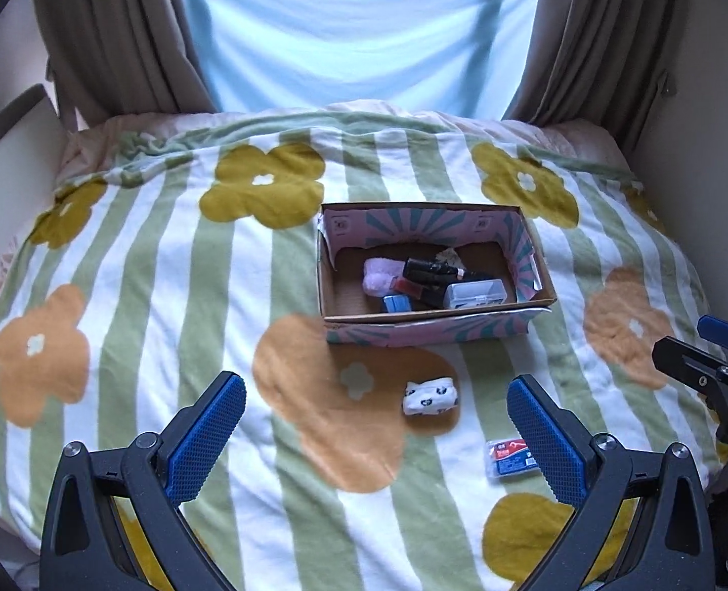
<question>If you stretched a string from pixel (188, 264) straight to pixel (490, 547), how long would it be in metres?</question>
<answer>approx. 0.62 m</answer>
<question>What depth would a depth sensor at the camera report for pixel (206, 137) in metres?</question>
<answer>approx. 0.68 m</answer>
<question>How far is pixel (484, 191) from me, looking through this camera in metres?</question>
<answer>approx. 0.64 m</answer>
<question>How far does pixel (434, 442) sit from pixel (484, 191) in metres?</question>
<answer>approx. 0.54 m</answer>
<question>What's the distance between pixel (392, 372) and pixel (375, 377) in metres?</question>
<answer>approx. 0.03 m</answer>
